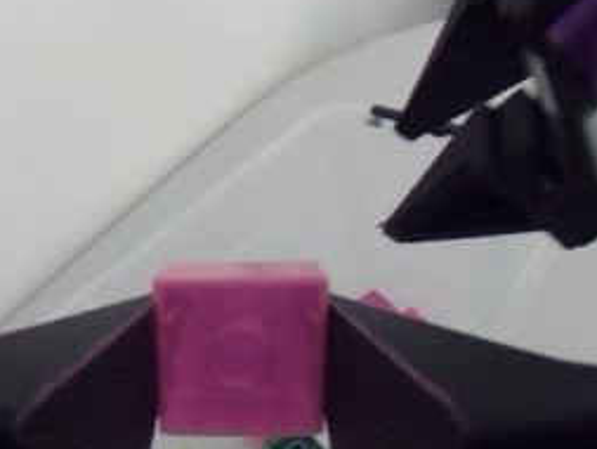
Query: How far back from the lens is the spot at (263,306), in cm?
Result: approx. 9.4 cm
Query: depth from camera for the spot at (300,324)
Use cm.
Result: approx. 9.4 cm
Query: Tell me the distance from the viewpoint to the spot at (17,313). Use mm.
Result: approx. 541 mm
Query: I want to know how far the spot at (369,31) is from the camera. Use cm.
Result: approx. 101.6 cm
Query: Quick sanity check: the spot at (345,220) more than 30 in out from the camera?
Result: no
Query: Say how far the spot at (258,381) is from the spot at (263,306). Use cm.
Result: approx. 1.4 cm
